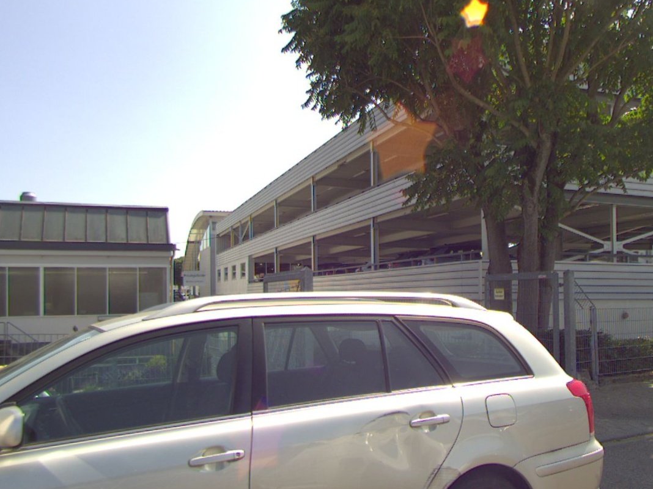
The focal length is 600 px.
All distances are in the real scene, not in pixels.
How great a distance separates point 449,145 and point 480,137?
0.62 metres

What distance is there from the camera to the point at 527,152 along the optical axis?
11.6m

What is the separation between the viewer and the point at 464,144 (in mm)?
11583

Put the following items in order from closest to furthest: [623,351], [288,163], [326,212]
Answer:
1. [623,351]
2. [326,212]
3. [288,163]

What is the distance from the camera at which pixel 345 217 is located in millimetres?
26933

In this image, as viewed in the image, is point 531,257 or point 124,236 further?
point 124,236

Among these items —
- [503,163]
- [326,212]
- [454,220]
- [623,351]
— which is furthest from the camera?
[326,212]

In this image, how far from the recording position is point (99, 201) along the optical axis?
91.4 feet

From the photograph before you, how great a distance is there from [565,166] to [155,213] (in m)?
21.0

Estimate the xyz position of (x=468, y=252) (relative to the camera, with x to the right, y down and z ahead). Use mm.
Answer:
(4083, 224, 17077)

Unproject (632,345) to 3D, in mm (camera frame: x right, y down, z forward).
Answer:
(5576, 1765, 10610)

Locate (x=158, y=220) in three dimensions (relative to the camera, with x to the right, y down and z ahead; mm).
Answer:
(-7651, -1037, 28179)

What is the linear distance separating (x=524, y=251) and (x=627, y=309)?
9.04 meters

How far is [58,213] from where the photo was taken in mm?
26856

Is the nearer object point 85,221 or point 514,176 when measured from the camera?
point 514,176

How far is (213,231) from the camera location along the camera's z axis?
62.2 m

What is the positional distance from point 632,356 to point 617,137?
13.2 feet

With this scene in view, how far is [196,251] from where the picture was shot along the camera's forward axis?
75.5 meters

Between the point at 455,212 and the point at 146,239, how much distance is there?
13489mm

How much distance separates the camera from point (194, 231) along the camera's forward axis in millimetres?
78511

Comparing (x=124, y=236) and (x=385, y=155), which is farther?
(x=385, y=155)

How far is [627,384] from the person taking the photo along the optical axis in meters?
8.72

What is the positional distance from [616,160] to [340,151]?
1701 centimetres
